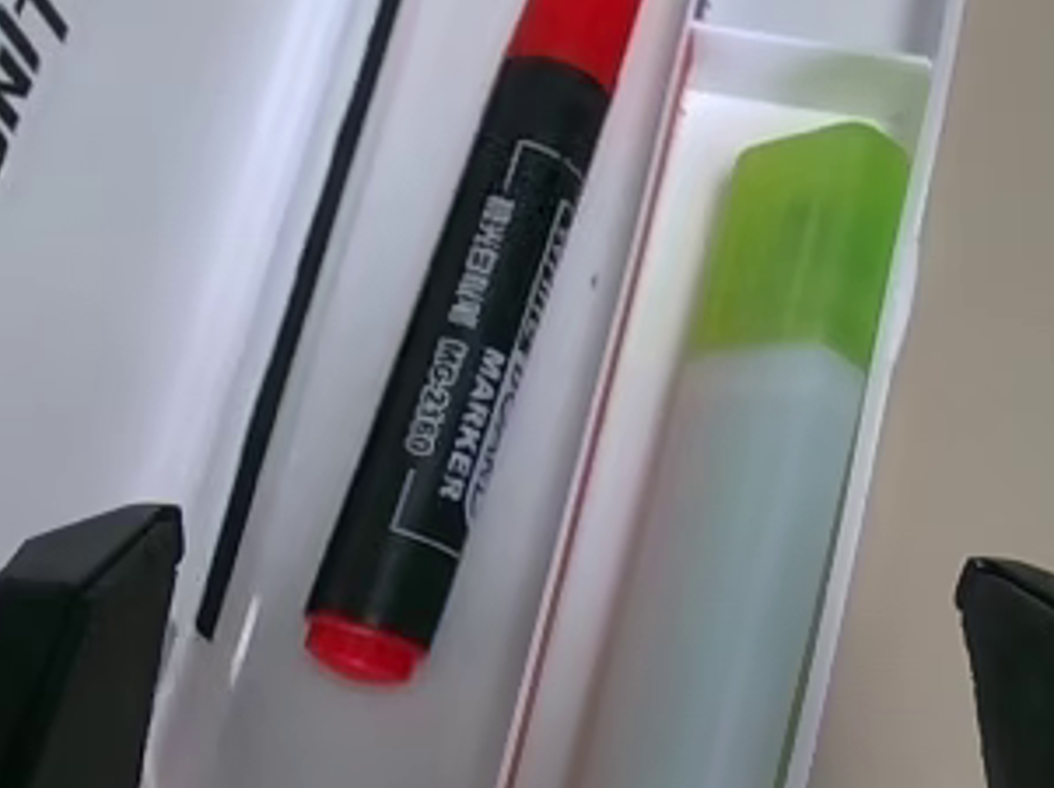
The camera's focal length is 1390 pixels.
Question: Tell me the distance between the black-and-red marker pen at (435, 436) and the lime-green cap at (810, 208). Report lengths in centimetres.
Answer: around 6.0 cm

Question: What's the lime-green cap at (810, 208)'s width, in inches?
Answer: around 1.0 in

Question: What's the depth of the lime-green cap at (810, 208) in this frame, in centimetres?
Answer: around 19.0 cm

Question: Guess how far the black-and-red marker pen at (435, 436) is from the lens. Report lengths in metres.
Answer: around 0.190 m

